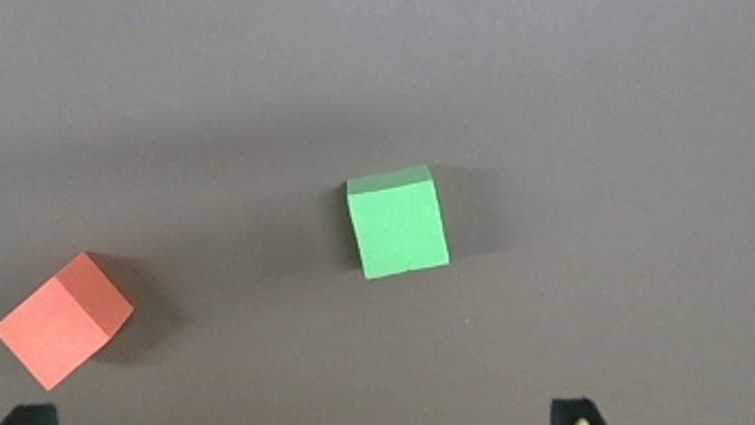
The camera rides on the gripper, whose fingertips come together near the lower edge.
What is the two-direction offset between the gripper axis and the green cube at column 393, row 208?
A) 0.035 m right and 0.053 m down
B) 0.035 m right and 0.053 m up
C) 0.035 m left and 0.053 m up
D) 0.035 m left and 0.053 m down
A) 0.035 m right and 0.053 m down

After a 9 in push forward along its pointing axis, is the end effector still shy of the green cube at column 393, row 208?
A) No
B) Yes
B) Yes

